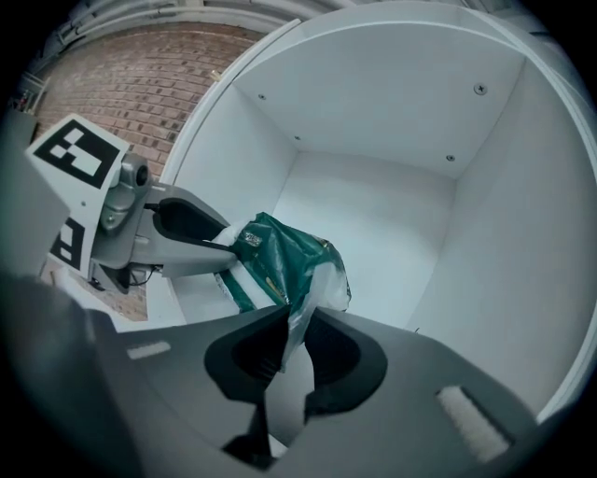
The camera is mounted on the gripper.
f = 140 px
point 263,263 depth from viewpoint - 0.130 metres
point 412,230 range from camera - 0.203 metres
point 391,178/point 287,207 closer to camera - point 391,178
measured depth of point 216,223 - 0.144 metres
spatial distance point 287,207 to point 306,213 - 0.059 metres
